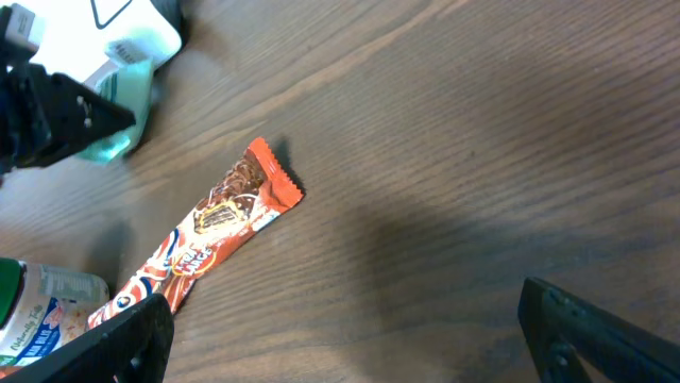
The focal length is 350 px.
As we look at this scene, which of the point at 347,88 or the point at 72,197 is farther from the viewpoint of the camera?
the point at 72,197

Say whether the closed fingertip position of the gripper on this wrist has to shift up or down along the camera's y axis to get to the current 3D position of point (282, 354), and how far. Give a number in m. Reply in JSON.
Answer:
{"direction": "down", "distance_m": 0.046}

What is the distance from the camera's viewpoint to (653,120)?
12.8 cm

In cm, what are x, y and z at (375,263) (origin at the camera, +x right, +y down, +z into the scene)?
(1.9, 3.4, 16.4)

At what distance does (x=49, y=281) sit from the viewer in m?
0.236

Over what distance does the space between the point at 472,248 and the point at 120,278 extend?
0.266 metres

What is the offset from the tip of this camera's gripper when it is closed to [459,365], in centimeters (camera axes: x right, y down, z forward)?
(4.6, 3.1, 3.3)

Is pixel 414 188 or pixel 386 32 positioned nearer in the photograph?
pixel 414 188

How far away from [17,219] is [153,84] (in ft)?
0.893

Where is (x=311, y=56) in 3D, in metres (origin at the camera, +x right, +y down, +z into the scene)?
(-0.019, -0.101, 0.261)

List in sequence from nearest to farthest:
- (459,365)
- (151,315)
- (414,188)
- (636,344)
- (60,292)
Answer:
(636,344) < (151,315) < (459,365) < (414,188) < (60,292)

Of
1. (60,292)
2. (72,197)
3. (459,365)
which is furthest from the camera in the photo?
(72,197)

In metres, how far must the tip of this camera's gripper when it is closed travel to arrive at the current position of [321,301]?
0.079

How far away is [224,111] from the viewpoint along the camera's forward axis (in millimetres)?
295

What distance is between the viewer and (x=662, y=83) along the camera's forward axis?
0.132 metres

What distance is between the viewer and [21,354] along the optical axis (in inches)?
8.60

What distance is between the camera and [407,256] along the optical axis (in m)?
0.157

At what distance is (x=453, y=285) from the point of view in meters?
0.141

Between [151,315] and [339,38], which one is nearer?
[151,315]

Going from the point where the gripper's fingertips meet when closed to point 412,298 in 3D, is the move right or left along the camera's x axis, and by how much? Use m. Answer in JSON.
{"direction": "right", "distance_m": 0.033}

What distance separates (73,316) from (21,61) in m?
0.202

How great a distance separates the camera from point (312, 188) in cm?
20.4

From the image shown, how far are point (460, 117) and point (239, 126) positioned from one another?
0.567ft

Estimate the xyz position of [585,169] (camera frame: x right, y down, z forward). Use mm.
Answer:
(97, -8, 133)

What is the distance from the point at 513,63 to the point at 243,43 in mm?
251

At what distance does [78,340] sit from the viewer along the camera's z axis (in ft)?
0.226

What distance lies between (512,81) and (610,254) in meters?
0.089
